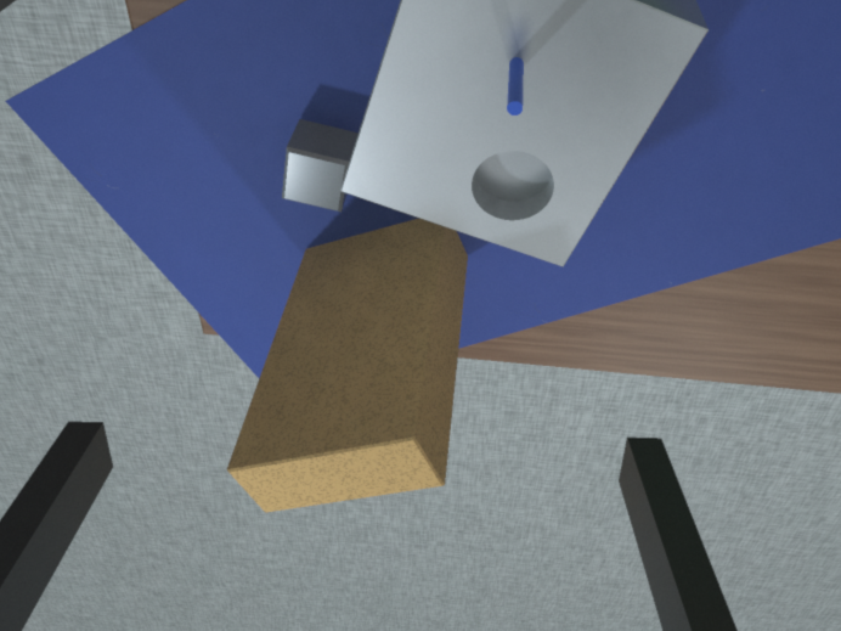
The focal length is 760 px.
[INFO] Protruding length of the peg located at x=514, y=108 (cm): 3
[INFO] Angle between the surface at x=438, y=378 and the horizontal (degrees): 90
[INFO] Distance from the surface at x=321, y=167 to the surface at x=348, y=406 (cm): 10
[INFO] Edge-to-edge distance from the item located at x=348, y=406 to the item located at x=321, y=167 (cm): 3
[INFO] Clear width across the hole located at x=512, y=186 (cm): 3
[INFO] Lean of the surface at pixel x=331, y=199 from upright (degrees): 90
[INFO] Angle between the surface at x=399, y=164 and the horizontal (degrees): 0
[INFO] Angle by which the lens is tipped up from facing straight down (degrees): 43
